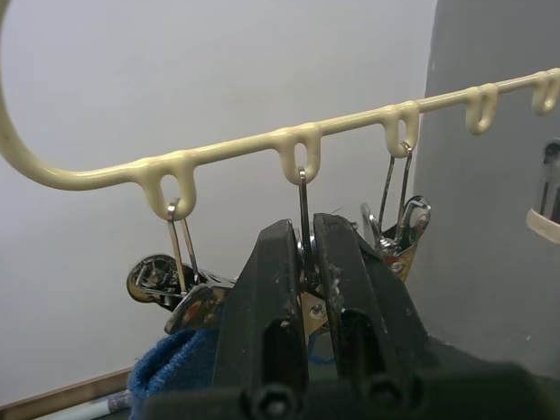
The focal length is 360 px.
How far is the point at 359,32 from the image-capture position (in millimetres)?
656

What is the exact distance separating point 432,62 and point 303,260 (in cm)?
74.6

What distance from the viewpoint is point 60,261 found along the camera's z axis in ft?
2.11

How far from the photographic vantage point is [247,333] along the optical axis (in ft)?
0.21

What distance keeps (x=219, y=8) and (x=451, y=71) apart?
0.44 m

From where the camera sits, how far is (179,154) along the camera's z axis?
0.12 meters

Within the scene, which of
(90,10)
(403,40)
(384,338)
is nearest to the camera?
(384,338)

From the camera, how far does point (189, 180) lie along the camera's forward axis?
0.12 metres

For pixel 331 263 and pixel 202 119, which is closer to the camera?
pixel 331 263

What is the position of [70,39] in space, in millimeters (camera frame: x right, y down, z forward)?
(-300, -245, 508)

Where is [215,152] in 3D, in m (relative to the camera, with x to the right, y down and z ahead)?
(-0.021, -0.019, 0.118)

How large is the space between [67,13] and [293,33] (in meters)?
0.34

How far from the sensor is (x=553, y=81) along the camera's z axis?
0.562ft

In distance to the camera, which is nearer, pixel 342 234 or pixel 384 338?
pixel 384 338

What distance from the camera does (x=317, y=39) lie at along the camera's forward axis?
2.045 feet

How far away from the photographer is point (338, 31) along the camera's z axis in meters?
0.64

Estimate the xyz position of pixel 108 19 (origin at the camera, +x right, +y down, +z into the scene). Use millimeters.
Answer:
(-244, -272, 506)

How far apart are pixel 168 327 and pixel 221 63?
0.56 meters

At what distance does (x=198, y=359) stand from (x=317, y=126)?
8.5 cm

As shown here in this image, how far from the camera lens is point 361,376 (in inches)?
2.38

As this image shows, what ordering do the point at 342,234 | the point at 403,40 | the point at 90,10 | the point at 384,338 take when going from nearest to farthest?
the point at 384,338, the point at 342,234, the point at 90,10, the point at 403,40
